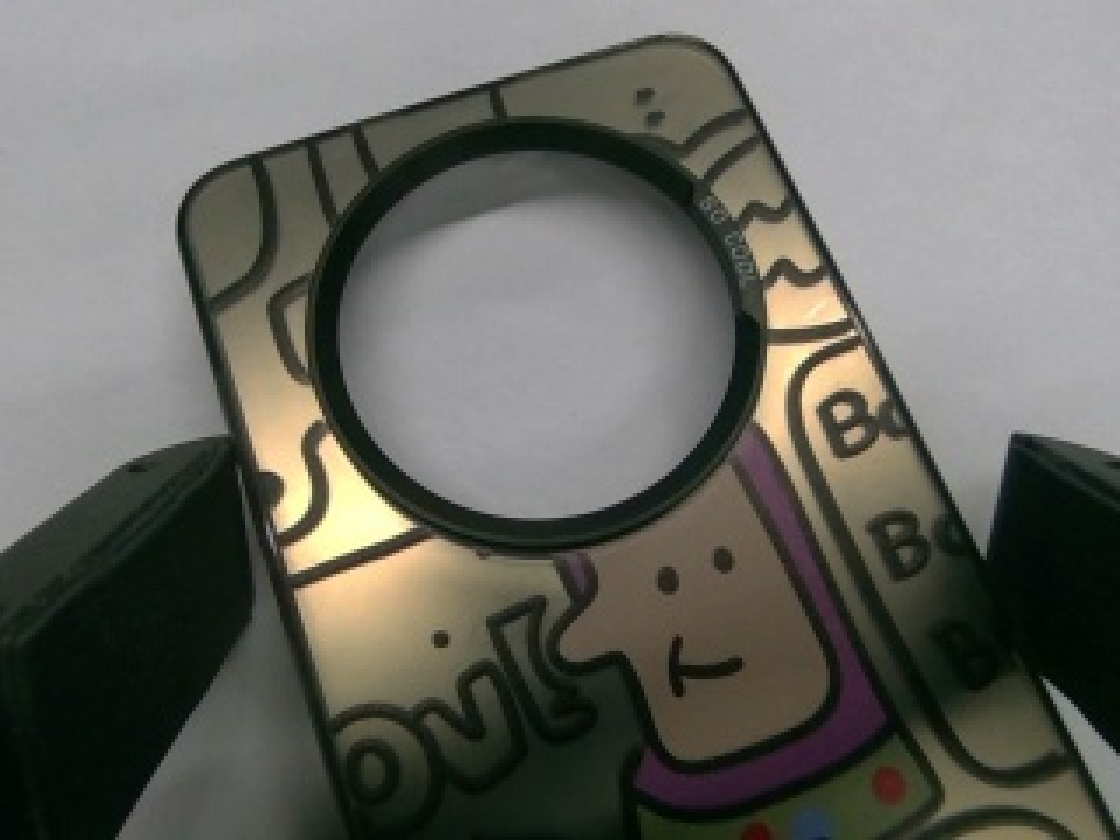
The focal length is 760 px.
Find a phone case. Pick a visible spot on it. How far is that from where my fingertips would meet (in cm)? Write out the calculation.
Where the fingertips would meet: at (600, 470), depth ~ 11.4 cm
Phone case: at (708, 659), depth ~ 8.7 cm
Ahead = object depth - fingertip depth = 8.7 - 11.4 = -2.7 cm
Right of the fingertips ~ 1.0 cm
Down from the fingertips ~ 2.0 cm
Distance = sqrt(ahead**2 + right**2 + down**2) = sqrt((-2.7)**2 + 1.0**2 + 2.0**2) = 3.5 cm
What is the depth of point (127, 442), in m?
0.101
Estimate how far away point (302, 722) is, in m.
0.094
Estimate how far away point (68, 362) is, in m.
0.104
